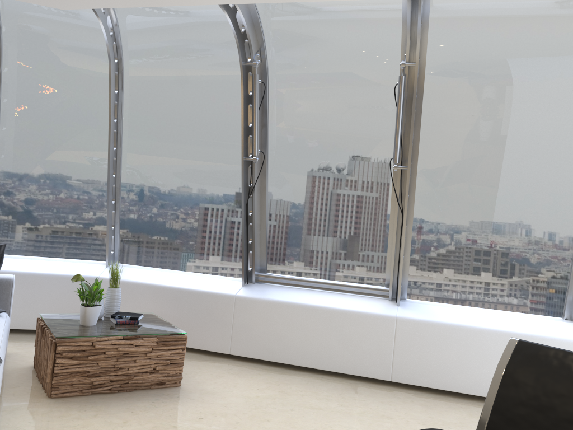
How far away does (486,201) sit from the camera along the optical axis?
14.8 feet

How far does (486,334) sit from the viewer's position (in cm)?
423

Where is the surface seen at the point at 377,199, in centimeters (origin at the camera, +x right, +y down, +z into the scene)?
(88, -15, 478)

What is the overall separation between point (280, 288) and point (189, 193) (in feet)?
4.62

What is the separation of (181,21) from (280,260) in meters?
2.53

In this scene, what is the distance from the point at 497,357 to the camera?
165 inches

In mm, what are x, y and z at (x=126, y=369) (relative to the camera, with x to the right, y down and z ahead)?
(-1174, 1133, 3646)

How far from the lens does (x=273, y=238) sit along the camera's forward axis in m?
5.17

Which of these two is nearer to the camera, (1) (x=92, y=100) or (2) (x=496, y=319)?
(2) (x=496, y=319)

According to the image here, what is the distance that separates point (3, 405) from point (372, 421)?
8.13ft

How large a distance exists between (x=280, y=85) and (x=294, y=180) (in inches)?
36.5

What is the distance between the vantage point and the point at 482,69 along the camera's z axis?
13.9 feet

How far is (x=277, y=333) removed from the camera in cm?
470

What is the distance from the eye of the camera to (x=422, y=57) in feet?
14.1

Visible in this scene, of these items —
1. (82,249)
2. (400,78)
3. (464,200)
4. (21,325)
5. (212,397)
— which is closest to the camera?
(212,397)

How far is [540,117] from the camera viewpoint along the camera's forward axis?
4238 mm

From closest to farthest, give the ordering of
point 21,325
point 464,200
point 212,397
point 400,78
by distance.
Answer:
point 212,397 < point 400,78 < point 464,200 < point 21,325

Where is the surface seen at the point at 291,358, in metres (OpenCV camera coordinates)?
(0.04, 1.35, 4.66)

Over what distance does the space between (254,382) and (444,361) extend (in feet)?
5.39

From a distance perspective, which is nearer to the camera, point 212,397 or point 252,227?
point 212,397

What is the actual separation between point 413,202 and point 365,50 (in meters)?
1.46

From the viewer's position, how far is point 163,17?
4638 millimetres

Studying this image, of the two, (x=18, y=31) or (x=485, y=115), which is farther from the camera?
(x=18, y=31)
